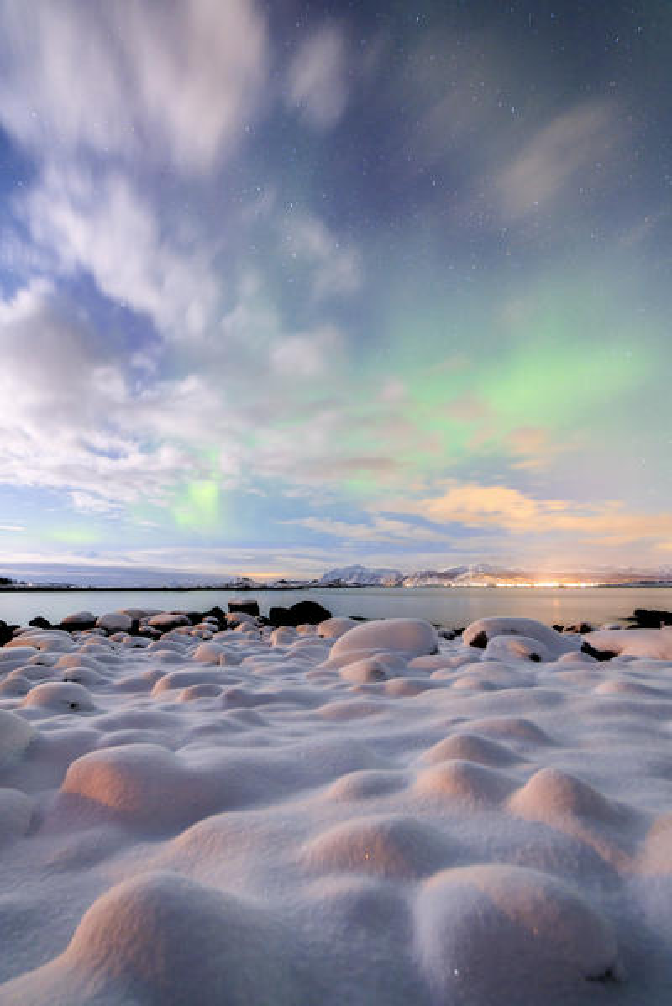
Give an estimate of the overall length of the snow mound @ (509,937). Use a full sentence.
The longest visible dimension of the snow mound @ (509,937) is 59 centimeters.

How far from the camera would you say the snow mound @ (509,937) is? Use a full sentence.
The scene depth at the snow mound @ (509,937) is 176 centimeters.

